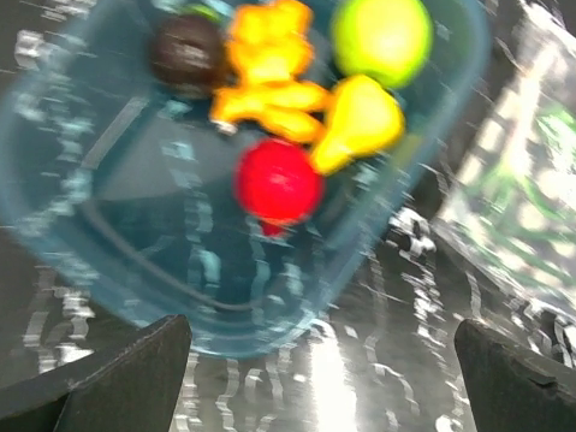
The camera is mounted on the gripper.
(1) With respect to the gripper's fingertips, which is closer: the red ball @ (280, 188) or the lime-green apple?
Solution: the red ball
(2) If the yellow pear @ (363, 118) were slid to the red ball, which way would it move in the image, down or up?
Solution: down
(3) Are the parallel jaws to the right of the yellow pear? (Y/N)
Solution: N
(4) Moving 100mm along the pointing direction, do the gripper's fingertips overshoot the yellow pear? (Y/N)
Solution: N
